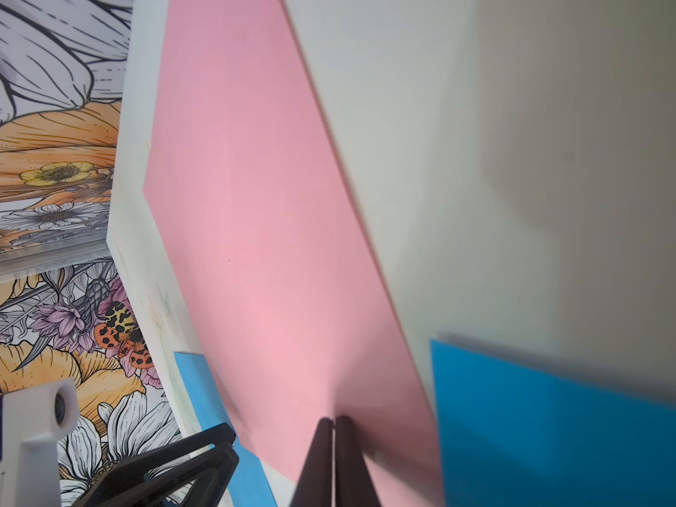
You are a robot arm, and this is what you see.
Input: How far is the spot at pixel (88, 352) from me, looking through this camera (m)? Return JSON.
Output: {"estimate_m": 0.554}
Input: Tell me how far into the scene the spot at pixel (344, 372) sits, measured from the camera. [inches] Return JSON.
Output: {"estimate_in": 3.8}
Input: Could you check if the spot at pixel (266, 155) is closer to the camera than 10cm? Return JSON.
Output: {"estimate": true}
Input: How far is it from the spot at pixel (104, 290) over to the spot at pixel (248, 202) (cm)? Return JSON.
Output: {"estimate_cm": 66.9}
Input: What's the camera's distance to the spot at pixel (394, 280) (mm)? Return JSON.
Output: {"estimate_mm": 68}
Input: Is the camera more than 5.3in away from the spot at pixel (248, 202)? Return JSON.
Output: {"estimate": false}
